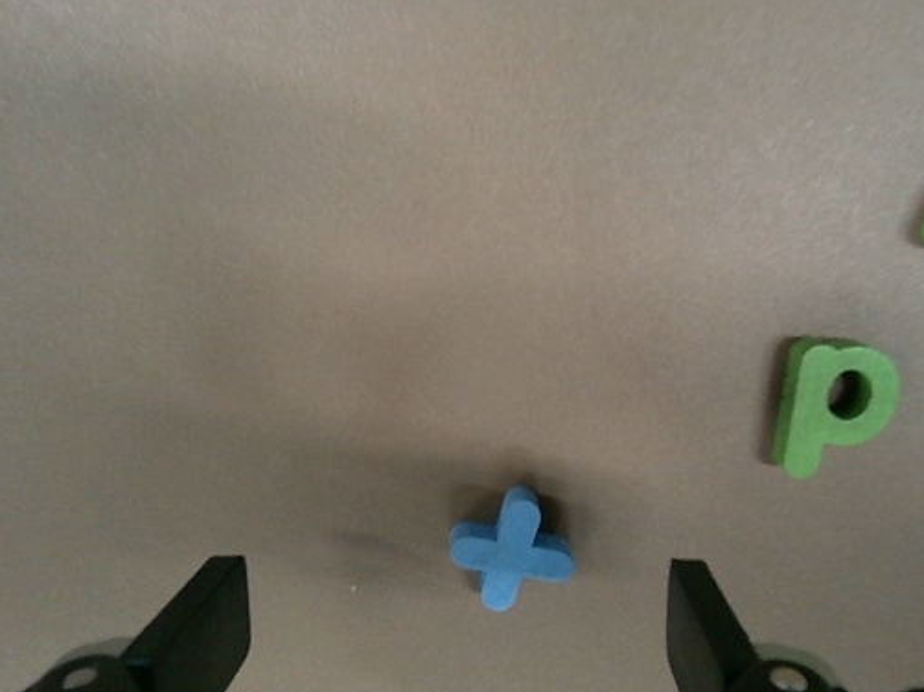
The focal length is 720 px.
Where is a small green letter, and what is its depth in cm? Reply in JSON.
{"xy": [814, 422], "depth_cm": 16.2}
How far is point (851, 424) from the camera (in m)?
0.163
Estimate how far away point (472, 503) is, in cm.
17.4
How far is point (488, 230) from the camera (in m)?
0.159
